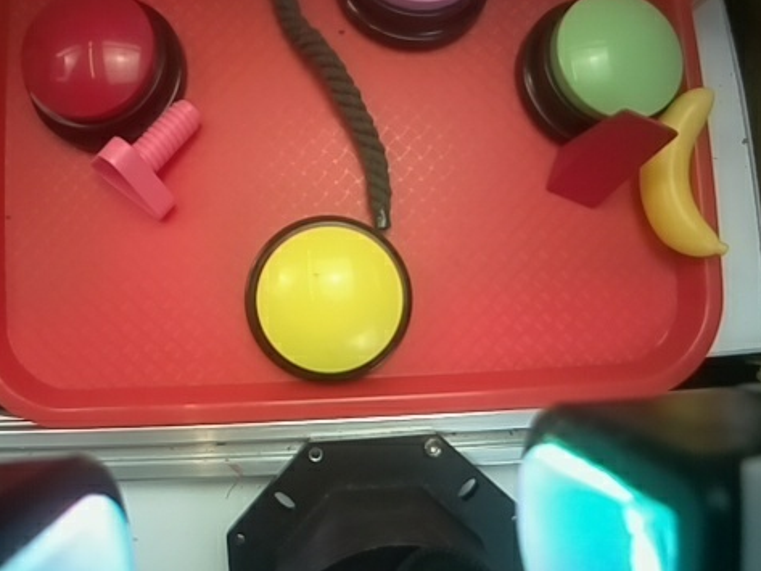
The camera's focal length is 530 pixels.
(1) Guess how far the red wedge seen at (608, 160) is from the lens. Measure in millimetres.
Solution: 259
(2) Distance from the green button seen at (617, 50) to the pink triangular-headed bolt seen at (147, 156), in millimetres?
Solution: 243
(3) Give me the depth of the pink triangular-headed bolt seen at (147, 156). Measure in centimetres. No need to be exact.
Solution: 27
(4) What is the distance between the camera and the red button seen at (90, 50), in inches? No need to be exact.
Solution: 10
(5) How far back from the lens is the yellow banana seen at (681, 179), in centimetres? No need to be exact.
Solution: 27
